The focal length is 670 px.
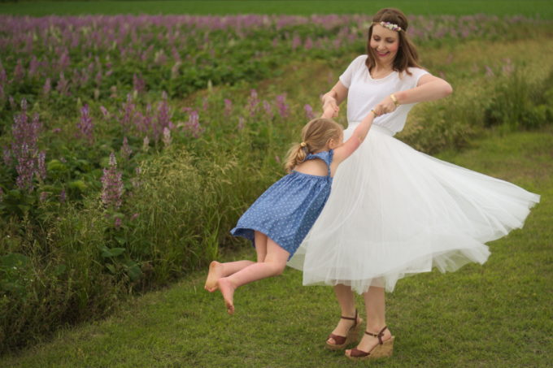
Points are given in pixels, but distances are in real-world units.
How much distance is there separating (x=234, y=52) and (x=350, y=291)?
10957mm

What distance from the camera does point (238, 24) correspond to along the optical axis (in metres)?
18.3

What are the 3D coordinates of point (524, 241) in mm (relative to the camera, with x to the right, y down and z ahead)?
(2270, 529, 6129)

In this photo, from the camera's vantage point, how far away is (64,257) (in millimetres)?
4609

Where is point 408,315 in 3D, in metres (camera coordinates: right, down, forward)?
(0.95, 0.95, 4.80)

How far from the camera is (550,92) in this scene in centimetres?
1051

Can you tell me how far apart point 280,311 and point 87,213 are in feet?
5.37

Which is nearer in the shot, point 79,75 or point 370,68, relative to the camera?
point 370,68

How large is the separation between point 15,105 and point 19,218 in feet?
9.87

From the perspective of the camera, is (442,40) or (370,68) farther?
(442,40)

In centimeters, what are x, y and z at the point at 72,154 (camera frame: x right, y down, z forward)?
(-185, -27, 607)

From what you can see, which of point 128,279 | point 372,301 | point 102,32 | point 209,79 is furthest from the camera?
point 102,32

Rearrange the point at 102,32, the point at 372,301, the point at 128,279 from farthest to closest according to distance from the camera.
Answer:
1. the point at 102,32
2. the point at 128,279
3. the point at 372,301

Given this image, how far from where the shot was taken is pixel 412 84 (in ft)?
13.4

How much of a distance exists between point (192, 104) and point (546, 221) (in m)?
4.71

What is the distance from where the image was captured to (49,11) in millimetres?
21797

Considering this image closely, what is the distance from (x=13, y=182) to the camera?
546cm

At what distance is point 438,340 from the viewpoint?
14.4 ft

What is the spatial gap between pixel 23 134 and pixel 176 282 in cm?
180

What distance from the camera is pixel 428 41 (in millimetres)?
17016

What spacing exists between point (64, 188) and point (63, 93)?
12.2ft

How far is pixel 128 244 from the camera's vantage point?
5180mm

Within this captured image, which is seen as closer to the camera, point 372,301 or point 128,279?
point 372,301
